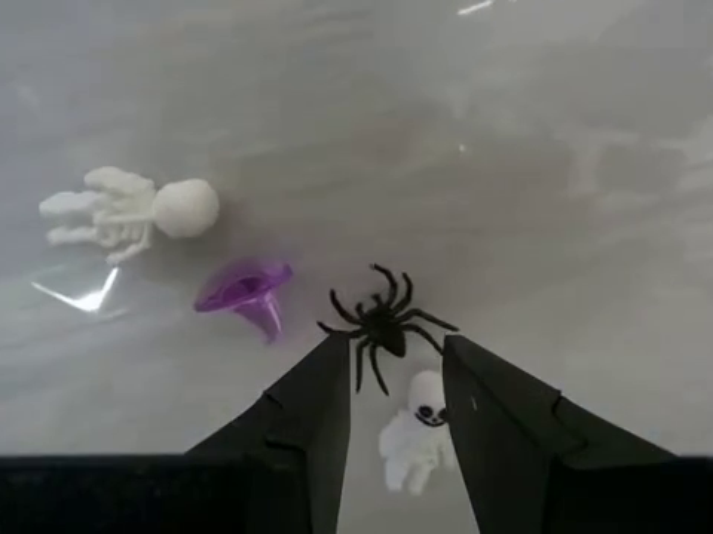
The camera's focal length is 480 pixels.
### the white ghost at [415, 436] further than 5 centimeters from cam
Write 1 for yes and 0 for no.
1

### the skeleton at [128, 211] further than 6 centimeters from cam
Write 1 for yes and 0 for no.
1

### the purple hat at [247, 289] further than 30 centimeters from cam
Write 1 for yes and 0 for no.
0

### the spot at pixel [244, 264] further than 5.1 centimeters from cam
Write 1 for yes and 0 for no.
1

